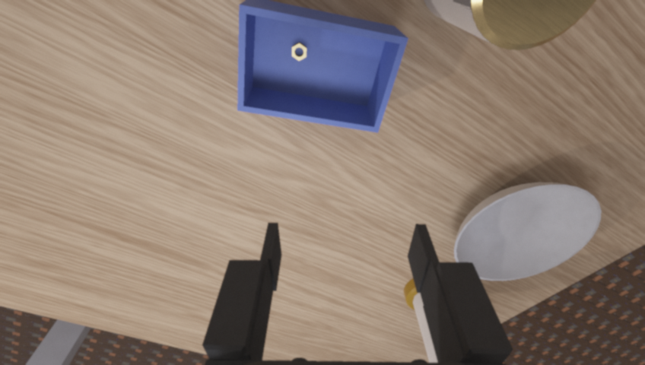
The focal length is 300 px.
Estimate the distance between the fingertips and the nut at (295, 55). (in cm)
19.4 cm

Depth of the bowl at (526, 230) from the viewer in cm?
42.6 cm

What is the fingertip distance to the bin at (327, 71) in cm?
19.5 cm

